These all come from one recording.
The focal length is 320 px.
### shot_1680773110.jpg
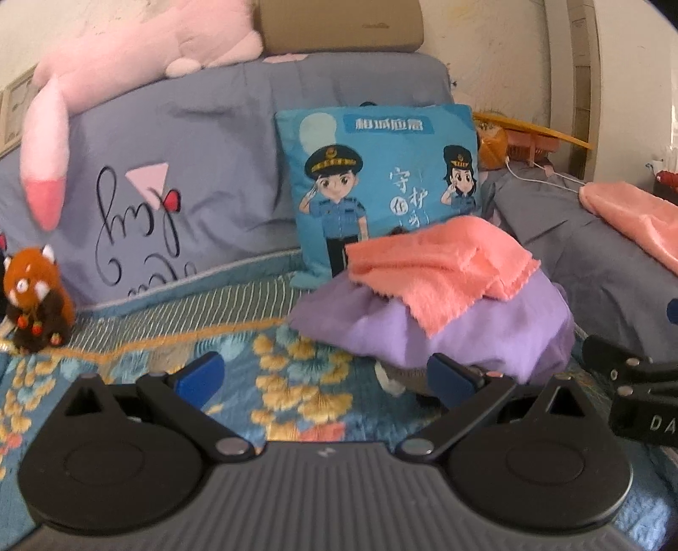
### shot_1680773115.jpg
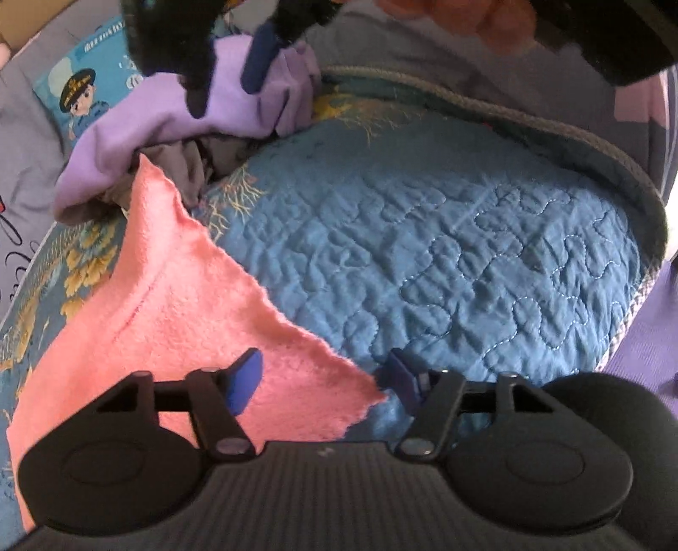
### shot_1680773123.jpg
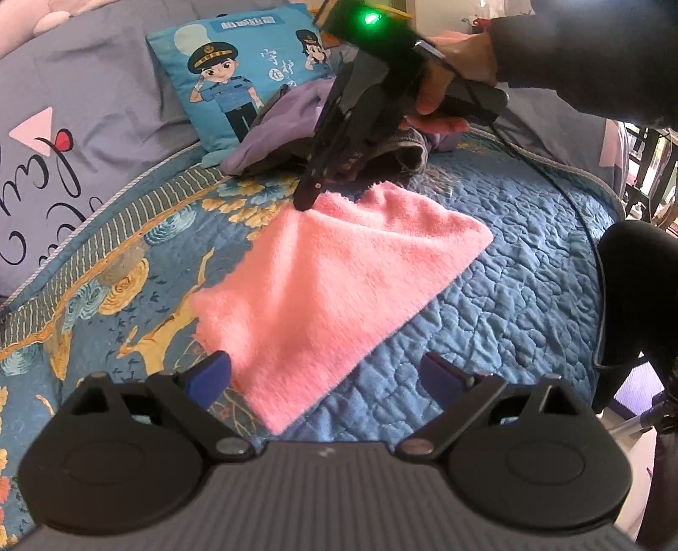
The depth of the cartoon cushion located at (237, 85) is 20 inches.
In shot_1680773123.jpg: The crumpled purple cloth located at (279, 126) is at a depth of 14 inches.
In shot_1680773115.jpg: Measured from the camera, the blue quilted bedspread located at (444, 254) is 7 inches away.
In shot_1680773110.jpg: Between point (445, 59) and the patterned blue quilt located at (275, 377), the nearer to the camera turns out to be the patterned blue quilt located at (275, 377).
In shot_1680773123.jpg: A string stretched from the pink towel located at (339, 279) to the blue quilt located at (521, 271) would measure 8 inches.
